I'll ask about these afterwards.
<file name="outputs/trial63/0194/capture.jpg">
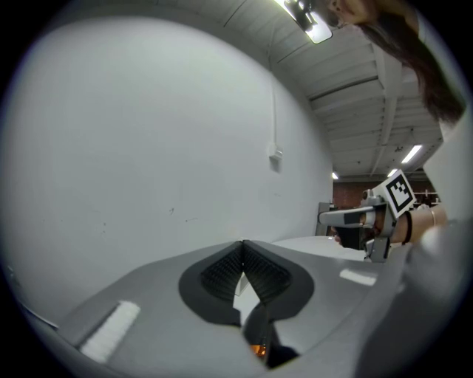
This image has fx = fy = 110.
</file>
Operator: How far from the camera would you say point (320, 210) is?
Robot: 112.4 cm
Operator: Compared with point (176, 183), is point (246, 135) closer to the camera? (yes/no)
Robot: no
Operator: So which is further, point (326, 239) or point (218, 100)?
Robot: point (326, 239)
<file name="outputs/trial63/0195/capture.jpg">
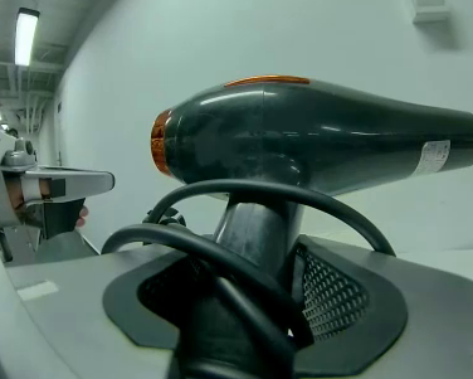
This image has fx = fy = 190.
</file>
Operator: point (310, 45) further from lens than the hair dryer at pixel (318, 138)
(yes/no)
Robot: yes
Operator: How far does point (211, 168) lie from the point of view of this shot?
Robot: 11.1 cm
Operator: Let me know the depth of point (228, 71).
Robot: 48.7 cm
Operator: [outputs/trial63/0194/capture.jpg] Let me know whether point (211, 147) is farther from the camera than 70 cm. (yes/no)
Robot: no
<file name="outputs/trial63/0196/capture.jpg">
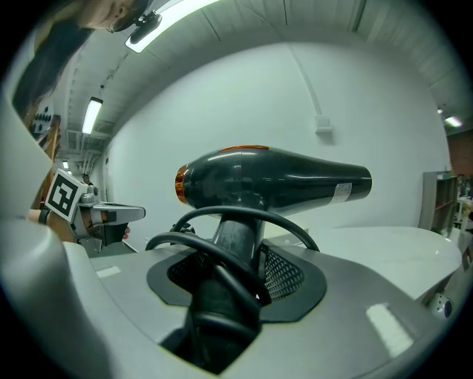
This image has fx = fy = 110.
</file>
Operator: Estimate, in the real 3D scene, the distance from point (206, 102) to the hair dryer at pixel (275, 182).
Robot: 89.8 cm
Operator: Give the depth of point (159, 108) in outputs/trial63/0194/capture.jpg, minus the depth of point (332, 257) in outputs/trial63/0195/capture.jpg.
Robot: 23.0 cm
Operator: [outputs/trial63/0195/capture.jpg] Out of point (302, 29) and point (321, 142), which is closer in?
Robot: point (321, 142)
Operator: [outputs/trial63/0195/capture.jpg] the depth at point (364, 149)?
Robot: 9.0 cm
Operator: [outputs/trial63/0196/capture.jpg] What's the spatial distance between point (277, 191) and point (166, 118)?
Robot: 121.5 cm
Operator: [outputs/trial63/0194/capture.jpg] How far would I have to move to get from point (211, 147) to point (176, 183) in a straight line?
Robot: 19.9 cm
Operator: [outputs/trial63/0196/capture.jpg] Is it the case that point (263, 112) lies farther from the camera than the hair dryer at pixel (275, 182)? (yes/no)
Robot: yes
